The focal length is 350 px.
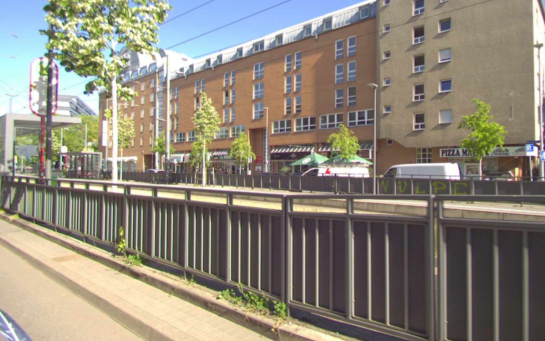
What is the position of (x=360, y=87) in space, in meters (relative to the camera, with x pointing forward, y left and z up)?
(37.01, -9.64, 8.75)

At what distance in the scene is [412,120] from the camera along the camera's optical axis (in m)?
32.5

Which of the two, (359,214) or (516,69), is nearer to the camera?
(359,214)

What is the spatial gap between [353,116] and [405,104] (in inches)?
356

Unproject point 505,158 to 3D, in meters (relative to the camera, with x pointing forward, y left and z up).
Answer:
(28.50, -19.64, 0.97)

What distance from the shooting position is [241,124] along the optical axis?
5041 centimetres

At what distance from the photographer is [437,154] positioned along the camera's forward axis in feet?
106

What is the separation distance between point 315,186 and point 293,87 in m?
29.2

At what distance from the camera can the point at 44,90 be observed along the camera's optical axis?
842cm

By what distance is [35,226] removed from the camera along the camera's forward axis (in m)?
7.34

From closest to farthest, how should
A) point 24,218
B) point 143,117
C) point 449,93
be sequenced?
point 24,218, point 449,93, point 143,117

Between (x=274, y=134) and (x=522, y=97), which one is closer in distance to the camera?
(x=522, y=97)

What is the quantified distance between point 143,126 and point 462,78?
59.5m

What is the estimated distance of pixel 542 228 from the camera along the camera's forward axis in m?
8.40

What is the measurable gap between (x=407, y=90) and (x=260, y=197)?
78.1 ft

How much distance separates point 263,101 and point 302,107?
696 centimetres

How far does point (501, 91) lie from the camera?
27.5m

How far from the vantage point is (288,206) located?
1379 cm

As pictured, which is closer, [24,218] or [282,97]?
[24,218]

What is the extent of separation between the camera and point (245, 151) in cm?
4036

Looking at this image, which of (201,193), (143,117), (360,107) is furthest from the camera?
(143,117)

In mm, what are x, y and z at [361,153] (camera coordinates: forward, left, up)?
(36520, -9465, 1787)

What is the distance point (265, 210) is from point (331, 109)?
29604 mm
